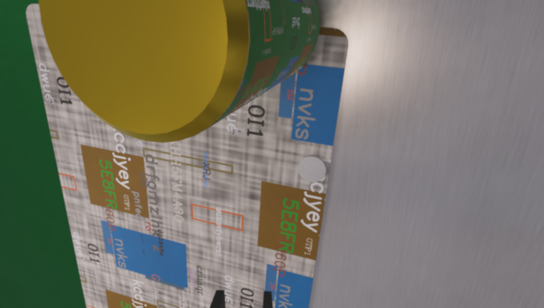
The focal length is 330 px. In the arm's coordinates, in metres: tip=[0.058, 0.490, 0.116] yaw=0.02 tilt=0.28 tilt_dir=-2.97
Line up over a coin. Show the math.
Coin: pixel (312, 169)
Where the gripper would land: (306, 174)
Error right in the picture: about 0.004 m
Error up in the picture: about 0.004 m
Picture right, in the arm's axes = (cos(yaw), sin(yaw)) = (cos(0.02), sin(0.02)) = (1.000, 0.020)
Picture up, in the arm's axes = (-sin(yaw), cos(yaw)) = (-0.020, 1.000)
Move = error right * picture right + error up * picture up = 0.004 * (1.000, 0.020) + 0.004 * (-0.020, 1.000) = (0.004, 0.004) m
New position = tip + move = (0.058, 0.490) + (0.004, 0.004) = (0.062, 0.494) m
Length of the move = sqrt(0.004^2 + 0.004^2) = 0.006 m
Already lined up (within 0.02 m)? 0.006 < 0.02, so yes
